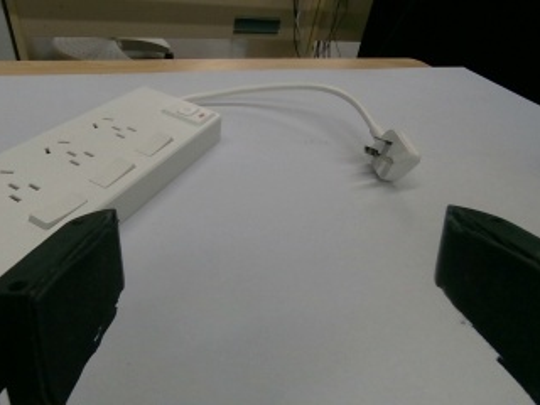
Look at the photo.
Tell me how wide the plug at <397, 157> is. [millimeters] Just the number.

36

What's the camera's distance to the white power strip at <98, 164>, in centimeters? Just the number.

24.1

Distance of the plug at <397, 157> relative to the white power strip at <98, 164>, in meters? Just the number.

0.230

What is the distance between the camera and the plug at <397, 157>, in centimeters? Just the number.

29.9

